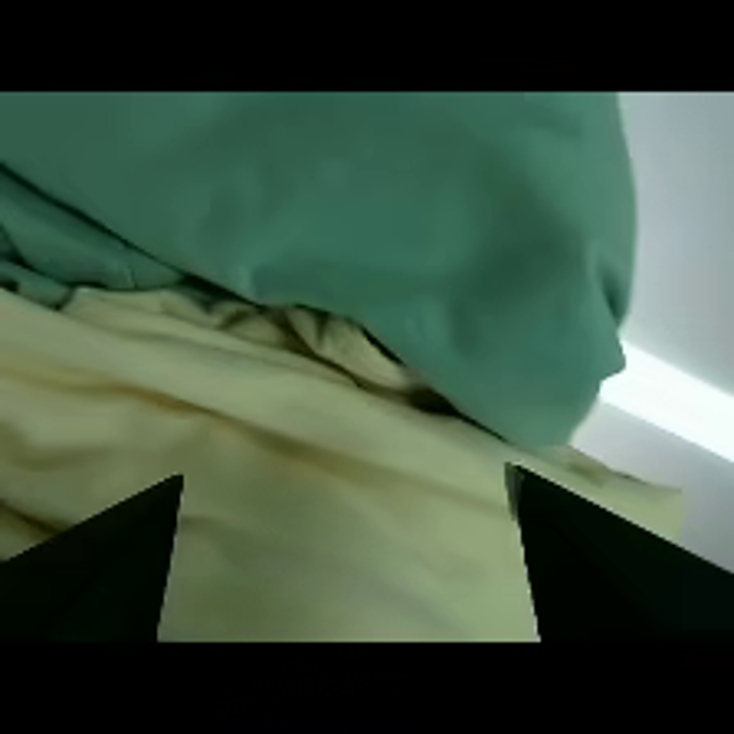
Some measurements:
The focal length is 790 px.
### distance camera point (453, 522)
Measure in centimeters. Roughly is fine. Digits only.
29

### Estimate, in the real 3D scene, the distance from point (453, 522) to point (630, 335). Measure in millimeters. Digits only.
97

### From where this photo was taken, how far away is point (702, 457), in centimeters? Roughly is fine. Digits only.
30

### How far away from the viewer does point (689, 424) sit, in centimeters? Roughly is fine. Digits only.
30

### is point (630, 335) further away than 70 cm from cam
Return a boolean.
false

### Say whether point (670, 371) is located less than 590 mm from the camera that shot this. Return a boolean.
true

